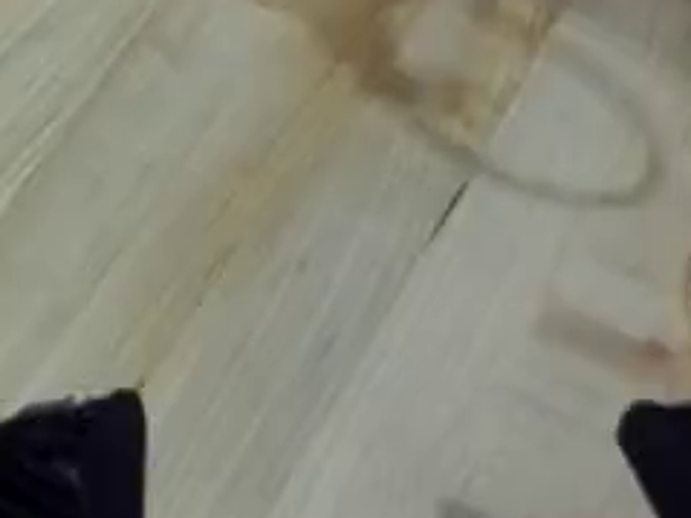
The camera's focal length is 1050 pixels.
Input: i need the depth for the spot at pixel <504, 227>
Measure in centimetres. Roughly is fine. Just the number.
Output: 40
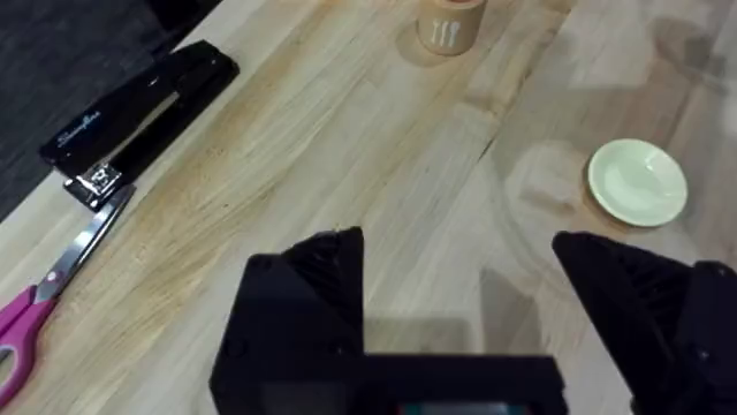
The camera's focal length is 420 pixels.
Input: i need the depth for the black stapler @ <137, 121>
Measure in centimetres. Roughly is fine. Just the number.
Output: 35
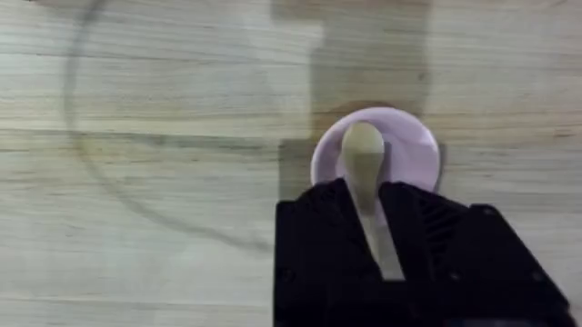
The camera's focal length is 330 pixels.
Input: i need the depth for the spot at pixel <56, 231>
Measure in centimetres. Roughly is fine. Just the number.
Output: 24
